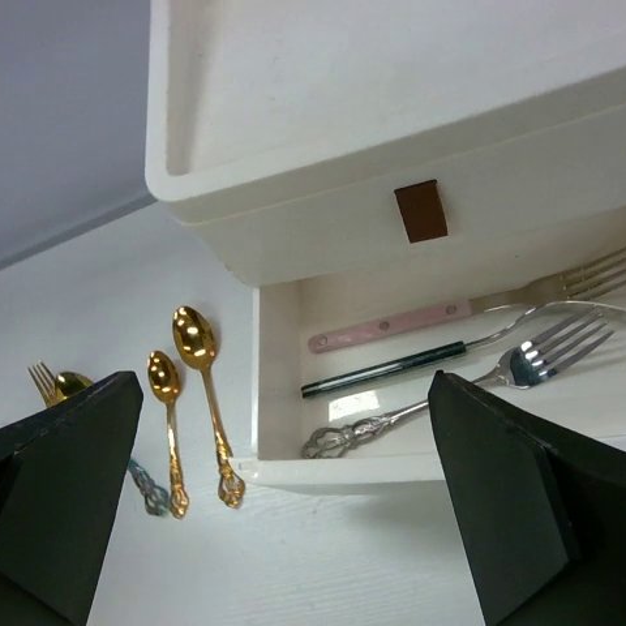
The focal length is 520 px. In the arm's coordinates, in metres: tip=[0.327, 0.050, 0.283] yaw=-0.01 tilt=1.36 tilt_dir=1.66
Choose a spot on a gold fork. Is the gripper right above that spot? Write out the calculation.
Gold fork: at (608, 273)
Where the gripper would land: (392, 468)
Offset right in the image ≈ 0.133 m
Offset up in the image ≈ 0.116 m
Image right, in the arm's axes = (cos(yaw), sin(yaw)) = (cos(-0.01), sin(-0.01)) = (1.000, -0.010)
Image up, in the arm's axes = (-sin(yaw), cos(yaw)) = (0.010, 1.000)
Move = offset right · image right + offset up · image up = 0.133 · (1.000, -0.010) + 0.116 · (0.010, 1.000) = (0.134, 0.115) m
Goal = tip + move = (0.327, 0.050) + (0.134, 0.115) = (0.461, 0.165) m
Distance to move = √(0.134² + 0.115²) = 0.177 m
Lined up (within 0.02 m)? 0.177 ≥ 0.02, so no
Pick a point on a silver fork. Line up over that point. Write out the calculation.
Silver fork: at (541, 357)
Where the gripper would land: (392, 468)
Offset right in the image ≈ 0.085 m
Offset up in the image ≈ 0.068 m
Image right, in the arm's axes = (cos(yaw), sin(yaw)) = (cos(-0.01), sin(-0.01)) = (1.000, -0.010)
Image up, in the arm's axes = (-sin(yaw), cos(yaw)) = (0.010, 1.000)
Move = offset right · image right + offset up · image up = 0.085 · (1.000, -0.010) + 0.068 · (0.010, 1.000) = (0.086, 0.067) m
Goal = tip + move = (0.327, 0.050) + (0.086, 0.067) = (0.413, 0.117) m
Distance to move = √(0.086² + 0.067²) = 0.109 m
Lined up before moving (within 0.02 m)? 0.109 ≥ 0.02, so no
